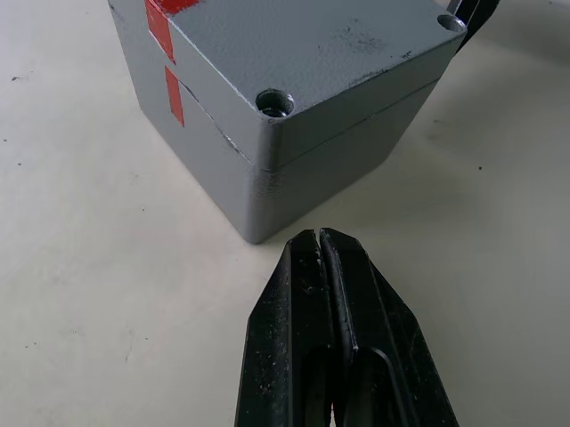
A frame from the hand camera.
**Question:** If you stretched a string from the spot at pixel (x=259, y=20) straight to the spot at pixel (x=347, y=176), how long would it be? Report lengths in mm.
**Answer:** roughly 58mm

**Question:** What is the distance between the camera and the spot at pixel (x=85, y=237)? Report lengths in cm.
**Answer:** roughly 10.6cm

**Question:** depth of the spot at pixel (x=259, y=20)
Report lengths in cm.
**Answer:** roughly 8.0cm

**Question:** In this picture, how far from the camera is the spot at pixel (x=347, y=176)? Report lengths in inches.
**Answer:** roughly 4.7in

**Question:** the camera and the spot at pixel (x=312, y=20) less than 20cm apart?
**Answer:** yes

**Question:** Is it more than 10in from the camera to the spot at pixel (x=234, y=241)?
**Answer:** no

